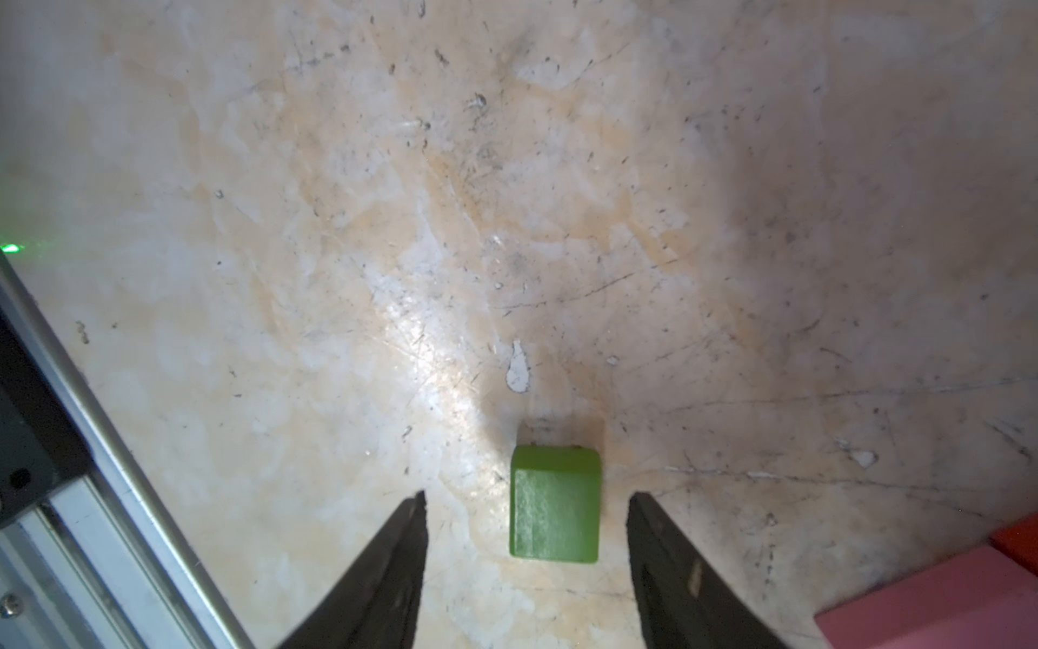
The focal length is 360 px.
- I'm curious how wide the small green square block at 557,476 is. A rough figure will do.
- About 3cm
